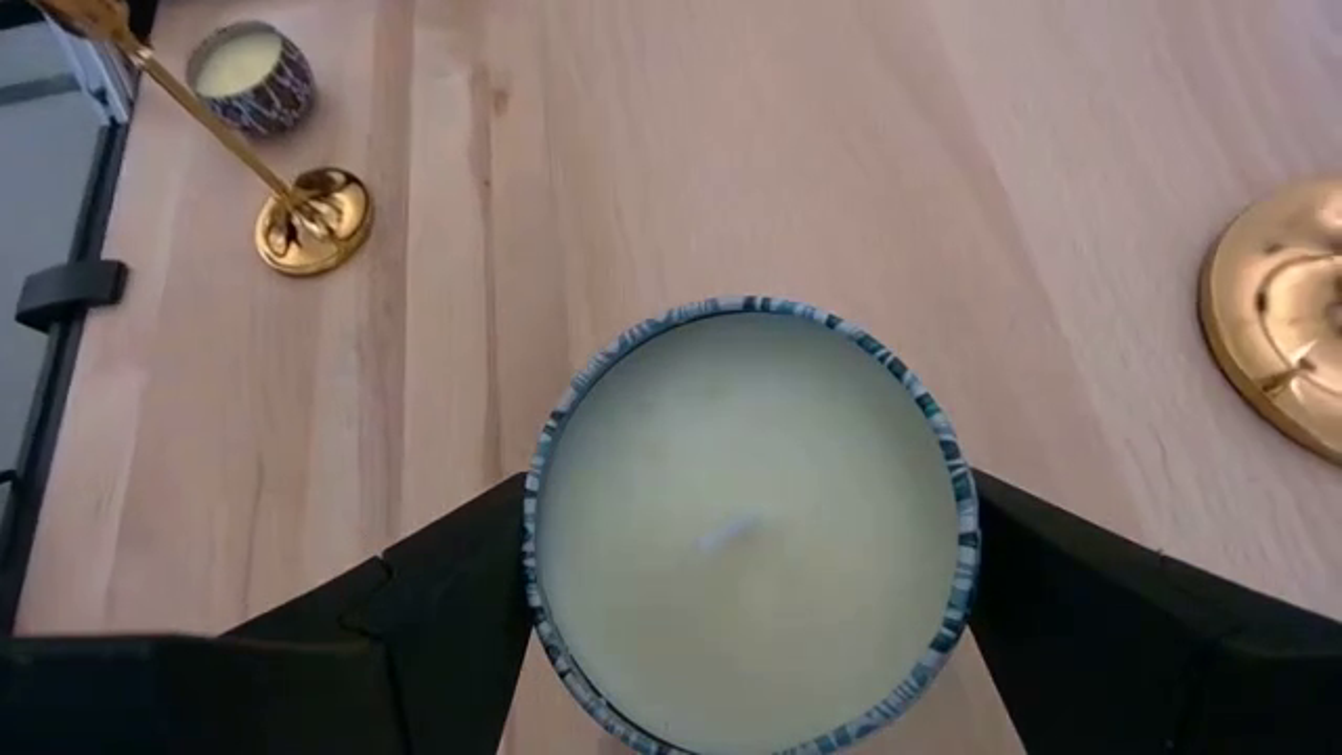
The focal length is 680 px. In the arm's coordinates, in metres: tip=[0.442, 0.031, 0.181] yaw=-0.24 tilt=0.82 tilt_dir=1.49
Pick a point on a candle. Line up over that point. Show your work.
Candle: pixel (749, 519)
Where the gripper would land: (739, 497)
Error right in the image ≈ 0.002 m
Error up in the image ≈ -0.008 m
Image right, in the arm's axes = (cos(yaw), sin(yaw)) = (cos(-0.24), sin(-0.24)) = (0.971, -0.238)
Image up, in the arm's axes = (-sin(yaw), cos(yaw)) = (0.238, 0.971)
Move = error right × image right + error up × image up = 0.002 × (0.971, -0.238) + (-0.008) × (0.238, 0.971) = (0.000, -0.008) m
New position = tip + move = (0.442, 0.031) + (0.000, -0.008) = (0.442, 0.023) m
Distance to move = √(0.000² + (-0.008)²) = 0.008 m
Lined up before moving (within 0.02 m)? 0.008 < 0.02, so yes
